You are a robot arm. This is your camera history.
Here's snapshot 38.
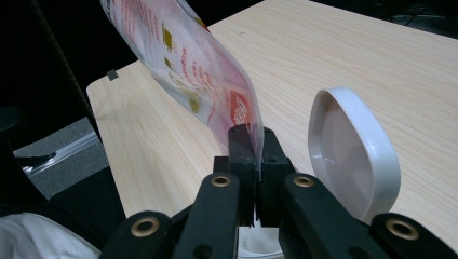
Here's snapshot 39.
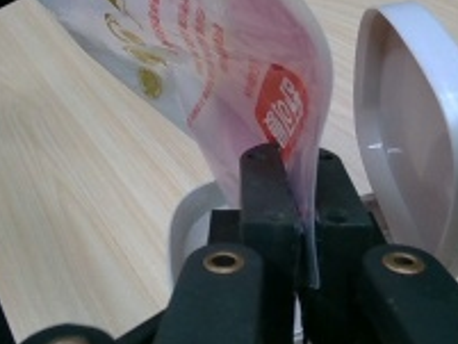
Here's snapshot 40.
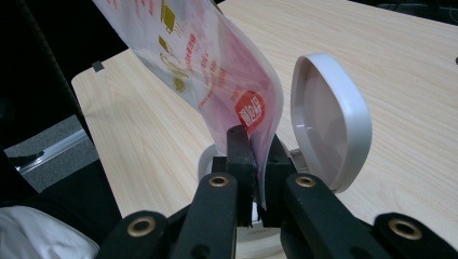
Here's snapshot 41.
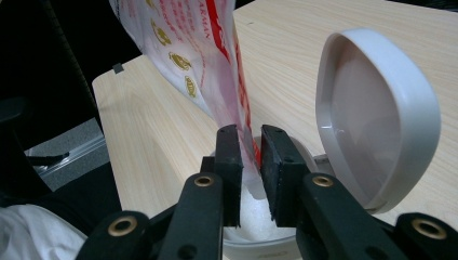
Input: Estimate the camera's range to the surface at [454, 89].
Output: 287mm
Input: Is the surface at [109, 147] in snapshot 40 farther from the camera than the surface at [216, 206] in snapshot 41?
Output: yep
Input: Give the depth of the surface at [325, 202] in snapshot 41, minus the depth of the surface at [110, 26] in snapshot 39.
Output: -114mm
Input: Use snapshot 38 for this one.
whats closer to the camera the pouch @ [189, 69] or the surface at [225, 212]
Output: the surface at [225, 212]
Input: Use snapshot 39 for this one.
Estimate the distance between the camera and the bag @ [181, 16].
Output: 148mm
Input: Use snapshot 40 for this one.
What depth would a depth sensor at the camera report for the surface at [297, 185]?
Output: 69mm
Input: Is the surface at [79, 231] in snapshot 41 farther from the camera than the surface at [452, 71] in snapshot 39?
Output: yep
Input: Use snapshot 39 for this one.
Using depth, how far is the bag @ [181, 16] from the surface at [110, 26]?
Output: 39mm
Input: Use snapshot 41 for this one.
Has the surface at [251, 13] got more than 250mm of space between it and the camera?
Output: yep
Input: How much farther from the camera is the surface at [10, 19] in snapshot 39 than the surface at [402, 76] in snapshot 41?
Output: 477mm
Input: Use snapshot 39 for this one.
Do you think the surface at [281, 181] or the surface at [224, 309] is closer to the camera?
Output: the surface at [224, 309]
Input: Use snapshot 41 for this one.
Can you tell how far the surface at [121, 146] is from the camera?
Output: 358mm
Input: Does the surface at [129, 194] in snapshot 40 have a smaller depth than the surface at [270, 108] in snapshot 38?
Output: yep
